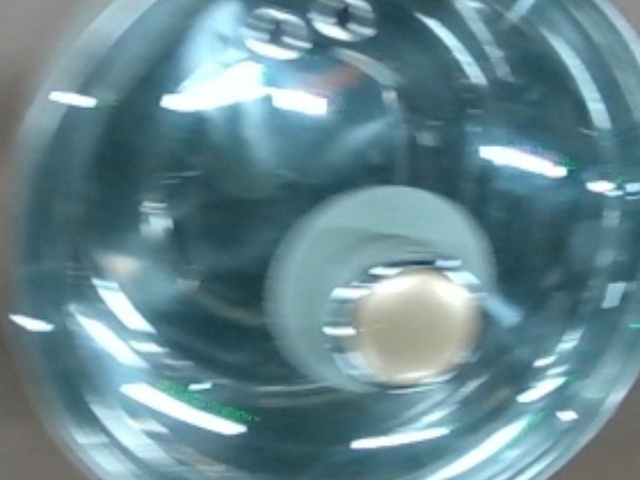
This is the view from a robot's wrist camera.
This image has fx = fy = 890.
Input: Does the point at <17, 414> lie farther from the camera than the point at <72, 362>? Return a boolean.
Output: True
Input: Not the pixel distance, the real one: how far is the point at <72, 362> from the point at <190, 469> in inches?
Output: 2.4 in.
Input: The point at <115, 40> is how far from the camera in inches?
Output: 10.8 in.
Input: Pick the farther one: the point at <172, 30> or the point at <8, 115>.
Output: The point at <8, 115>.
